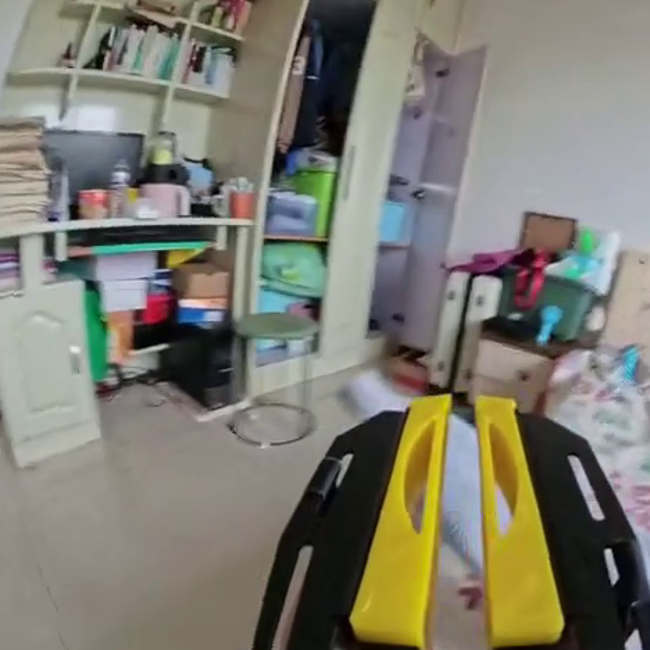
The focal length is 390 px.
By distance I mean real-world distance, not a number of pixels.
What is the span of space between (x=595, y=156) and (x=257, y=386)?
2.866 m

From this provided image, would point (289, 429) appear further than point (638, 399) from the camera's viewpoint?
Yes

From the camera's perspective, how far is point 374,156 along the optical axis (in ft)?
9.066

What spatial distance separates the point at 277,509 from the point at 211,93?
2379 millimetres

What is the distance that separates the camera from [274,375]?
2821 mm

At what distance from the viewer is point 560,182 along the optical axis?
238.6 centimetres

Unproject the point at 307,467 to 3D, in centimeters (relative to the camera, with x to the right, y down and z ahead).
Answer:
(-11.6, 72.8, 198.9)

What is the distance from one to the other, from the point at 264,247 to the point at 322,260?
437 mm

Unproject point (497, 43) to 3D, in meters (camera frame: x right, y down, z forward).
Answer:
(1.191, -2.429, 2.641)

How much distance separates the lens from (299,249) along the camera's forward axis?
2.785m

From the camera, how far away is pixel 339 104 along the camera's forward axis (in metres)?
2.480

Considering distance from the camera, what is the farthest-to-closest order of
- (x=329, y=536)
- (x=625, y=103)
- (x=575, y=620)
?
1. (x=625, y=103)
2. (x=329, y=536)
3. (x=575, y=620)

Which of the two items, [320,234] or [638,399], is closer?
[638,399]

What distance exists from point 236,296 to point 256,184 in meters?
0.692

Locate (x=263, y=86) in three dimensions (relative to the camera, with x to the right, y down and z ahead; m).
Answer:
(-0.462, -1.420, 2.213)

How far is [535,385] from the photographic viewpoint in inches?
80.03

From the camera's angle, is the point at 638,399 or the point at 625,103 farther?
the point at 625,103

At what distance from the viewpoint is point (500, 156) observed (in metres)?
2.703

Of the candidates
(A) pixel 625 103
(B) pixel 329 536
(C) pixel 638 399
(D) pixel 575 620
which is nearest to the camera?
(D) pixel 575 620

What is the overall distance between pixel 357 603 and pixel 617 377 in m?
2.160

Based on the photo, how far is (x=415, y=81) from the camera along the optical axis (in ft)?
9.243

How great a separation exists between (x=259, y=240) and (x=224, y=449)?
1.249m

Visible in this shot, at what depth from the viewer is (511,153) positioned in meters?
2.635
